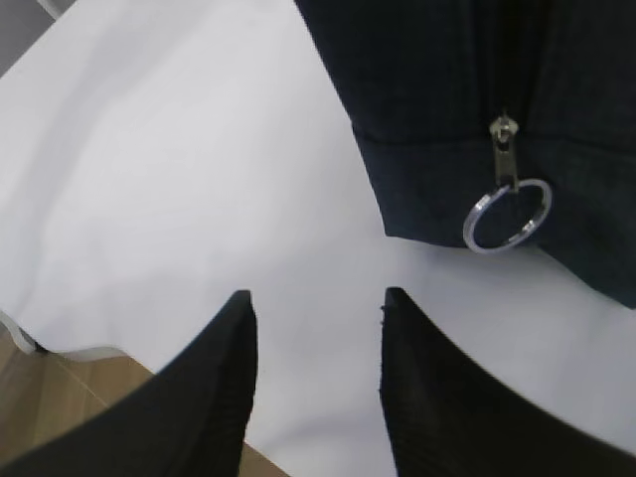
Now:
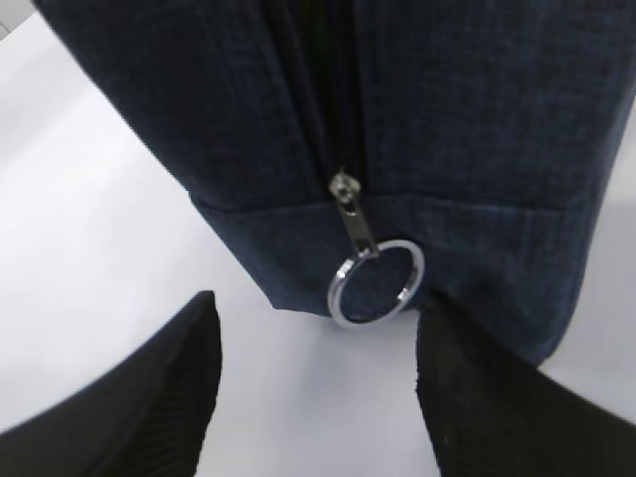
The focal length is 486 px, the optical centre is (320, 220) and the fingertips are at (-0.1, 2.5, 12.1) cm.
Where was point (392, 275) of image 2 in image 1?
[516, 211]
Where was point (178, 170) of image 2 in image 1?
[354, 105]
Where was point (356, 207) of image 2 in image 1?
[509, 146]
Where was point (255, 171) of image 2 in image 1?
[425, 109]
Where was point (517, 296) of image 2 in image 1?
[629, 245]
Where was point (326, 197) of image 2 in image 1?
[483, 136]
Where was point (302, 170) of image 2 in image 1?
[468, 110]
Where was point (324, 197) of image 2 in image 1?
[481, 136]
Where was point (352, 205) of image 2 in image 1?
[507, 144]
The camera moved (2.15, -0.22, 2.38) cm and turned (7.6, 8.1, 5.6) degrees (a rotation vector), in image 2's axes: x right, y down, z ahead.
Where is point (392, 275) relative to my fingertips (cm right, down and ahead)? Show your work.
Same point in image 1: (516, 211)
Lens distortion: small
Corrected for the turn = (516, 211) rotated by (-7.6, -8.1, -5.6) degrees = (442, 260)
Parallax in x = 442 − 392 = 50 px
Pixels from centre = 442 − 320 = 122 px
Depth = (focal length × move right − pixels from centre × move ahead) ÷ parallax = (486 × 2.15 − 122 × 2.38) ÷ 50 = (1044.9 − 290.36) ÷ 50 = 754.54 ÷ 50 = 15.1 cm
Right of the camera = (x − centre x) × depth ÷ focal length = (392 − 320) × 15.1 ÷ 486 = 2.2 cm
Down from the camera = (y − centre y) × depth ÷ focal length = (275 − 220) × 15.1 ÷ 486 = 1.7 cm
Offset = (right, down, depth) − fingertips = (2.2, 1.7, 15.1) − (-0.1, 2.5, 12.1) = (2.3, -0.8, 3.0) cm
Between the fingers? no
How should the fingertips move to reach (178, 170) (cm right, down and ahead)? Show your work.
Same point in image 1: (354, 105)
Lens distortion: small
Corrected for the turn = (354, 105) rotated by (-7.6, -8.1, -5.6) degrees = (277, 172)
Parallax in x = 277 − 178 = 99 px
Pixels from centre = 277 − 320 = -43 px
Depth = (focal length × move right − pixels from centre × move ahead) ÷ parallax = (486 × 2.15 − (-43) × 2.38) ÷ 99 = (1044.9 − (-102.34)) ÷ 99 = 1147.24 ÷ 99 = 11.6 cm
Right of the camera = (x − centre x) × depth ÷ focal length = (178 − 320) × 11.6 ÷ 486 = -3.4 cm
Down from the camera = (y − centre y) × depth ÷ focal length = (170 − 220) × 11.6 ÷ 486 = -1.2 cm
Offset = (right, down, depth) − fingertips = (-3.4, -1.2, 11.6) − (-0.1, 2.5, 12.1) = (-3.3, -3.7, -0.5) cm
Between the fingers? no
